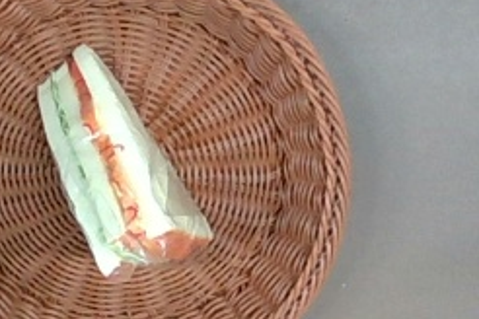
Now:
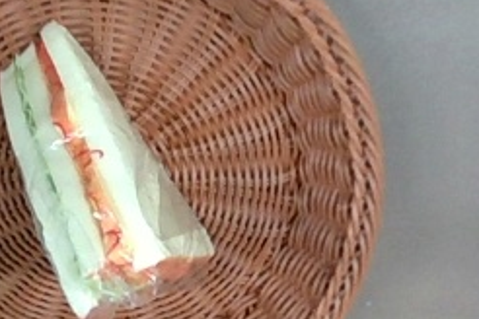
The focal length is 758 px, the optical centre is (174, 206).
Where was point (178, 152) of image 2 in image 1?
[183, 153]
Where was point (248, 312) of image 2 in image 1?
[240, 289]
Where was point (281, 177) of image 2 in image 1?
[268, 176]
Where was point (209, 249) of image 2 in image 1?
[208, 234]
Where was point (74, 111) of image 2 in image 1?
[100, 114]
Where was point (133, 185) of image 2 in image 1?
[147, 173]
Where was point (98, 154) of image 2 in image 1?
[119, 148]
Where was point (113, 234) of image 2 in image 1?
[132, 209]
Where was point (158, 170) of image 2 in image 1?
[167, 166]
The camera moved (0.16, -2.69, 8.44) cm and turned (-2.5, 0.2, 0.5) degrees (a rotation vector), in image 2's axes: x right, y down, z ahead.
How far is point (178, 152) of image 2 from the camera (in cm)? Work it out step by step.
Same point in image 1: (183, 153)
Lens distortion: small
Corrected for the turn = (183, 153) rotated by (2.5, -0.2, -0.5) degrees = (180, 120)
Shift in y = 120 - 152 = -32 px
Pixels from centre = 120 - 206 = -86 px
Depth = (focal length × move down - pixels from centre × move ahead) / shift = (758 × (-2.69) - (-86) × 8.44) / (-32) = (-2039.02 - (-725.84)) / (-32) = -1313.18 / (-32) = 41.0 cm
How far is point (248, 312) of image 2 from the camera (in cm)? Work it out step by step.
Same point in image 1: (240, 289)
Lens distortion: small
Corrected for the turn = (240, 289) rotated by (2.5, -0.2, -0.5) degrees = (238, 255)
Shift in y = 255 - 312 = -57 px
Pixels from centre = 255 - 206 = 49 px
Depth = (focal length × move down - pixels from centre × move ahead) / shift = (758 × (-2.69) - 49 × 8.44) / (-57) = (-2039.02 - 413.56) / (-57) = -2452.58 / (-57) = 43.0 cm
